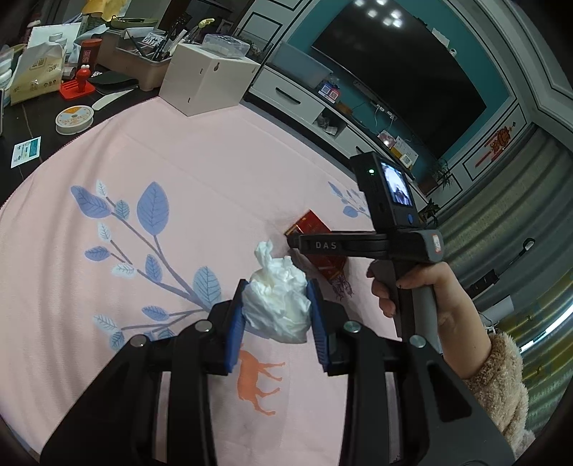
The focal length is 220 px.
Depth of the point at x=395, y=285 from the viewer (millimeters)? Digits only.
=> 193
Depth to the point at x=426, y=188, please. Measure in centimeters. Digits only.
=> 204.0
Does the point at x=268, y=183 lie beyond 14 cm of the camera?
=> yes
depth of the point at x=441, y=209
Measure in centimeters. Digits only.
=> 225.0
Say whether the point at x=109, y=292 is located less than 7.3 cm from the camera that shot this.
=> no
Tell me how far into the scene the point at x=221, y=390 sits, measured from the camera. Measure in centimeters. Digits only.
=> 14.3
